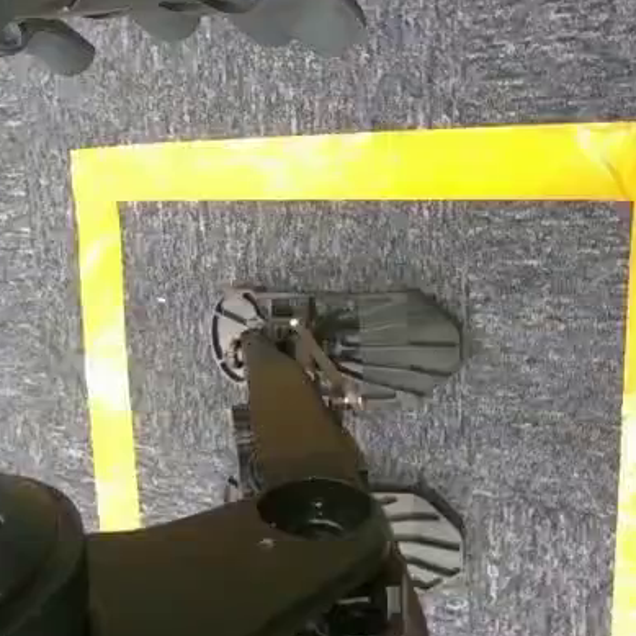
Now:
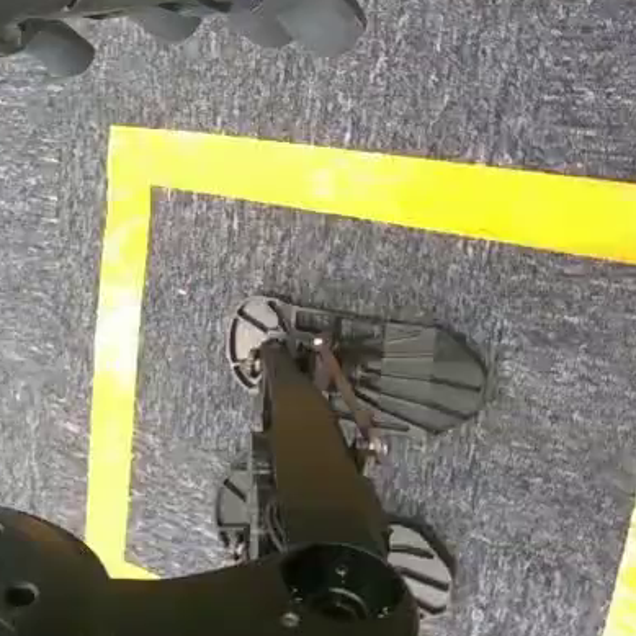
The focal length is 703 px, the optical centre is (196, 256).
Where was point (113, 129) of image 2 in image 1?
[74, 154]
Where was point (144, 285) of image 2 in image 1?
[124, 299]
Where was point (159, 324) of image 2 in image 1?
[144, 335]
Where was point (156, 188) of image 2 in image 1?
[122, 204]
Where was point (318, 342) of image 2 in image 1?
[294, 323]
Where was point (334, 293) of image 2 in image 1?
[305, 276]
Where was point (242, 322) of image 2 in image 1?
[222, 319]
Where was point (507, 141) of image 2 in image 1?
[442, 102]
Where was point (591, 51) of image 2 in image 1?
[504, 6]
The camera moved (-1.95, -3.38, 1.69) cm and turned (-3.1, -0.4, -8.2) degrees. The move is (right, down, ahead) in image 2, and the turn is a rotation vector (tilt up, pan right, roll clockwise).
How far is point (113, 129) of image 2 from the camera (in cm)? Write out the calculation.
In image 1: (74, 154)
Lens distortion: small
Without the rotation = (74, 154) rotated by (3.1, 0.4, 8.2) degrees = (96, 99)
Parallax in y = 99 - 129 = -30 px
Pixels from centre = 99 - 256 = -157 px
Depth = (focal length * move down - pixels from centre * move ahead) / parallax = (703 * (-3.38) - (-157) * 1.69) / (-30) = (-2376.14 - (-265.33)) / (-30) = -2110.81 / (-30) = 70.4 cm
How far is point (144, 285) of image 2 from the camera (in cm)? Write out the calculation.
In image 1: (124, 299)
Lens distortion: small
Without the rotation = (124, 299) rotated by (3.1, 0.4, 8.2) degrees = (126, 251)
Parallax in y = 251 - 285 = -34 px
Pixels from centre = 251 - 256 = -5 px
Depth = (focal length * move down - pixels from centre * move ahead) / parallax = (703 * (-3.38) - (-5) * 1.69) / (-34) = (-2376.14 - (-8.45)) / (-34) = -2367.69 / (-34) = 69.6 cm
